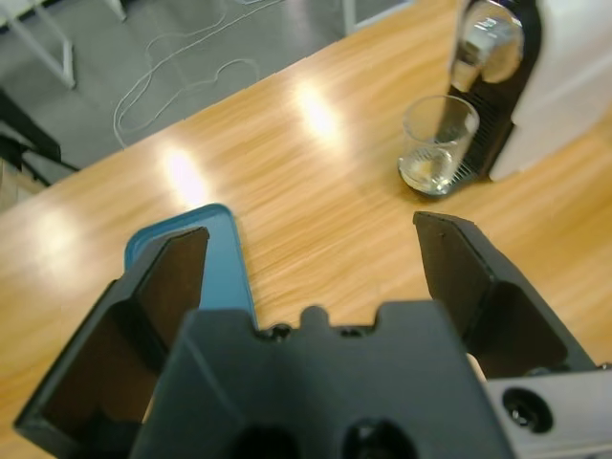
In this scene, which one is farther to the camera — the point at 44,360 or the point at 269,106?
the point at 269,106

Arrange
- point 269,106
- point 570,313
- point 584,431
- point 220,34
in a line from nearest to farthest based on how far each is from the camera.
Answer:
point 584,431 < point 570,313 < point 269,106 < point 220,34

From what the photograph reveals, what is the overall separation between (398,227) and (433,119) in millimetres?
135

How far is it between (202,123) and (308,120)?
0.20 m

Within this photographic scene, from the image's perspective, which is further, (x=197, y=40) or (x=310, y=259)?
(x=197, y=40)

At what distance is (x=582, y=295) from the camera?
0.30 m

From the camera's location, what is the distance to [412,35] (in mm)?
531

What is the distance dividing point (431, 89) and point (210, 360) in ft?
1.80

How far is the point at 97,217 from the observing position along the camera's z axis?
0.47 metres

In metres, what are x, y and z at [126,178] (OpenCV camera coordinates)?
(-0.328, -0.123, 0.501)

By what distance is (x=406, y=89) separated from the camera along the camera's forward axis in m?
0.48

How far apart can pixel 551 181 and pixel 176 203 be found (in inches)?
21.18

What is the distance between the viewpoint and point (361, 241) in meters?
0.38

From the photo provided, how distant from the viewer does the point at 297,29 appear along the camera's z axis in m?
1.91

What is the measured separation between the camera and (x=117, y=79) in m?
2.05

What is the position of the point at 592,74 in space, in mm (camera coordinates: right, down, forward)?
(275, -171, 265)

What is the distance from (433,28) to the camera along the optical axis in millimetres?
530

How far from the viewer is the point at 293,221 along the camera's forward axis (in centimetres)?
40.7

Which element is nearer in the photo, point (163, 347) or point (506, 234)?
point (163, 347)

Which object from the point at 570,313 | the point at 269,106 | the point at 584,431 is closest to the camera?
the point at 584,431

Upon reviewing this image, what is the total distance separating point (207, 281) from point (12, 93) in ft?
10.79

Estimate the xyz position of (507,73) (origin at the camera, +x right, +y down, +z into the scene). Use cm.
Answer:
(17.3, -15.5, 24.8)

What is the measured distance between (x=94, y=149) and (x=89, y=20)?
189.4cm
